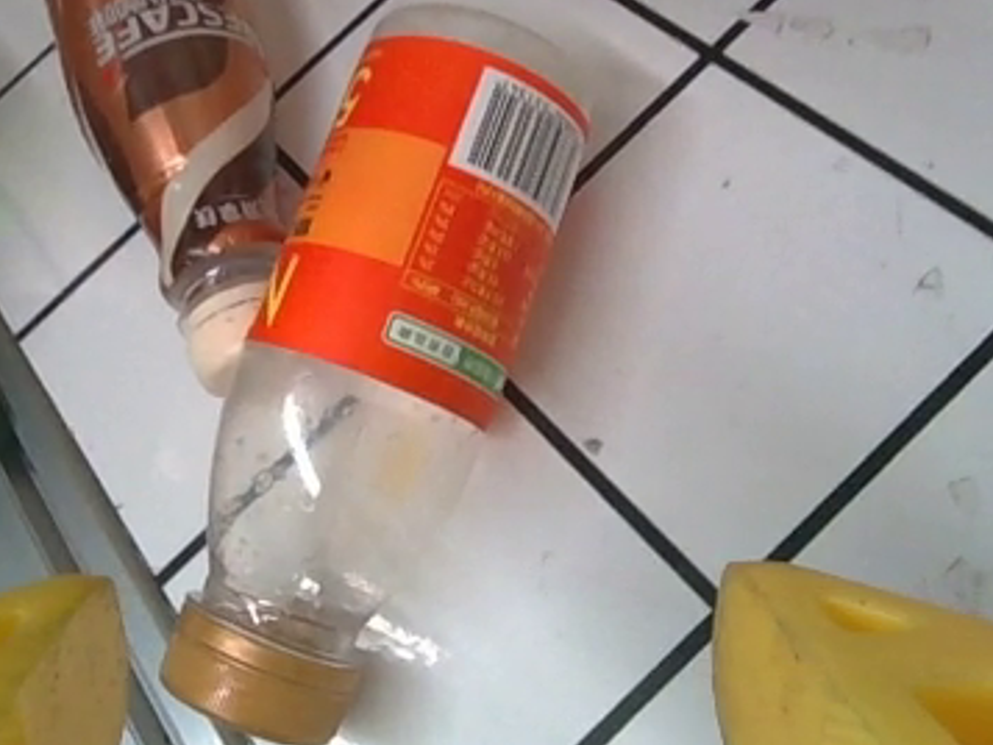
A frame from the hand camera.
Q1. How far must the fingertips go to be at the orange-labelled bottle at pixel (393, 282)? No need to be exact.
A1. About 13 centimeters.

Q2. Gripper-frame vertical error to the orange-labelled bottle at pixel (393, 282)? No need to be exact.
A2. Move 4 centimeters down.

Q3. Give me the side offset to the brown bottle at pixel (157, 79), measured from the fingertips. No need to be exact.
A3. From here, 7 centimeters to the left.

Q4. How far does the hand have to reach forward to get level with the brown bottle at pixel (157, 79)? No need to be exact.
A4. 21 centimeters or so.

